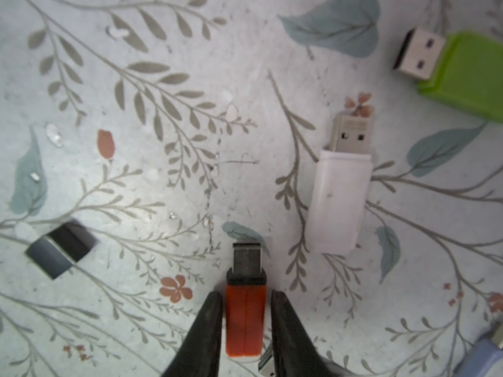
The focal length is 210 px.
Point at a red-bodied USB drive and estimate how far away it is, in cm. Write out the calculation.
Location: (246, 324)
Opposite edges: (226, 299), (266, 300)
Span in pixels = √((266 - 226)² + (300 - 299)²) = 40 px
Real span ≈ 1.7 cm
Distance from the camera = focal length × real span / span in pixels = 210 × 1.7 / 40 = 8.9 cm
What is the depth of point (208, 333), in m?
0.071
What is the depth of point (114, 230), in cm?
8.5
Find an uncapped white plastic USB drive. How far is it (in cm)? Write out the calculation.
Location: (337, 202)
Opposite edges: (326, 253), (355, 117)
Span in pixels = √((355 - 326)² + (253 - 117)²) = 139 px
Real span ≈ 4.9 cm
Distance from the camera = focal length × real span / span in pixels = 210 × 4.9 / 139 = 7.4 cm
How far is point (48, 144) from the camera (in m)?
0.075
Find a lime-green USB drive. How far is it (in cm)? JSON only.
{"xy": [483, 78], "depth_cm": 7.2}
